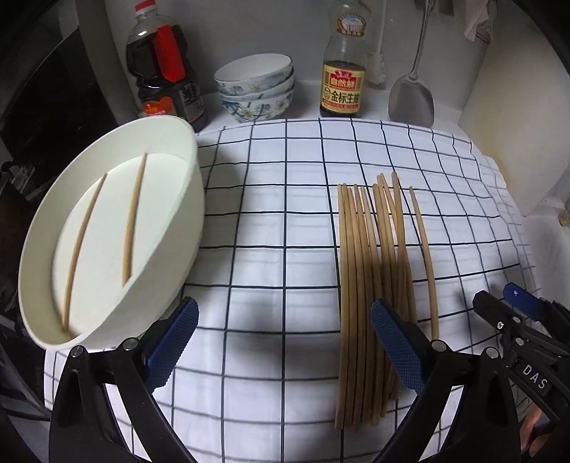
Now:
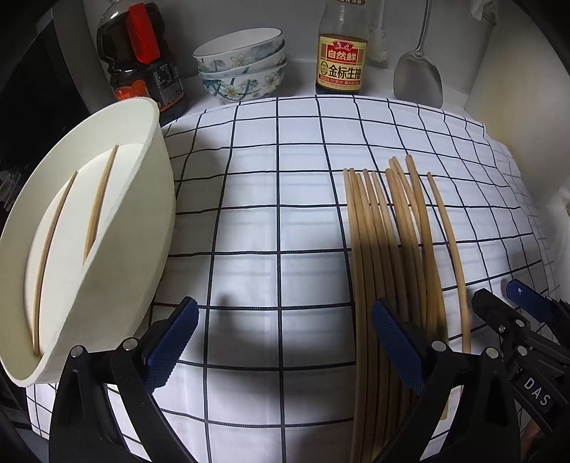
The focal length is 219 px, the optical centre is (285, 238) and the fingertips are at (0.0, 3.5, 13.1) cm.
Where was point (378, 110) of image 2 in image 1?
[371, 132]
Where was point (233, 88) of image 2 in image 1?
[250, 110]
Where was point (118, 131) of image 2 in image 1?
[150, 142]
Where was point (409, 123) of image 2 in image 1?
[399, 142]
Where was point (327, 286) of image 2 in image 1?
[320, 273]
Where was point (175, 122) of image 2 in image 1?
[197, 136]
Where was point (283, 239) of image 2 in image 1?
[288, 237]
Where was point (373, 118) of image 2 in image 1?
[366, 139]
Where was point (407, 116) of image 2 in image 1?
[397, 136]
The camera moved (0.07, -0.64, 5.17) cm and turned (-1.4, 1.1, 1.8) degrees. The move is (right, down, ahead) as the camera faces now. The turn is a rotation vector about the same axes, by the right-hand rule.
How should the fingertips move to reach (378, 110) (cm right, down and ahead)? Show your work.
Same point in image 1: (371, 132)
Lens distortion: too large to triangulate
Depth ≈ 21.7 cm
Right of the camera ≈ 11.4 cm
Down from the camera ≈ -15.5 cm
From the fingertips = (right, down, depth) − fingertips = (11.4, -15.5, 21.7) − (0.0, 3.5, 13.1) = (11.4, -19.0, 8.6) cm
Between the fingers? no
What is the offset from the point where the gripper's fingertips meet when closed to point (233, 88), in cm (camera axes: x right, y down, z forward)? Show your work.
Same point in image 1: (250, 110)
Lens distortion: too large to triangulate
Depth ≈ 20.9 cm
Right of the camera ≈ -6.0 cm
Down from the camera ≈ -17.7 cm
From the fingertips = (right, down, depth) − fingertips = (-6.0, -17.7, 20.9) − (0.0, 3.5, 13.1) = (-6.0, -21.2, 7.8) cm
Between the fingers? no
